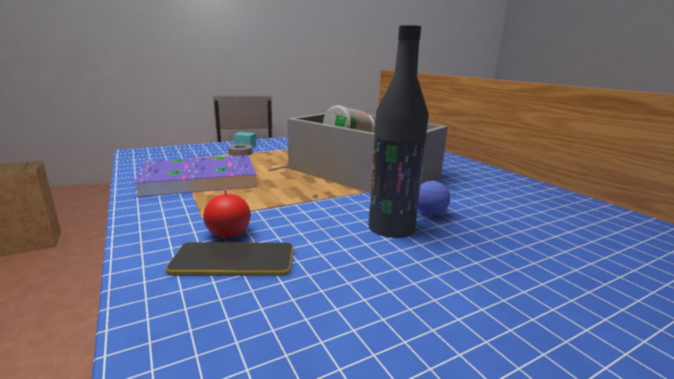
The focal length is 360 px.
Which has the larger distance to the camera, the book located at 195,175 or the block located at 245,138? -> The block
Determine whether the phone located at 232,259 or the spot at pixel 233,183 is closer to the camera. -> The phone located at 232,259
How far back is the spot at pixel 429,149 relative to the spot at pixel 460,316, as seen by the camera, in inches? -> ~14.3 inches
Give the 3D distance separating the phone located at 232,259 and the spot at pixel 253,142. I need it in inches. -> ~25.2 inches
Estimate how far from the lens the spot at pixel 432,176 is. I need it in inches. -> ~31.6 inches
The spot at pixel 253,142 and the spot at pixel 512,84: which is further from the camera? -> The spot at pixel 253,142
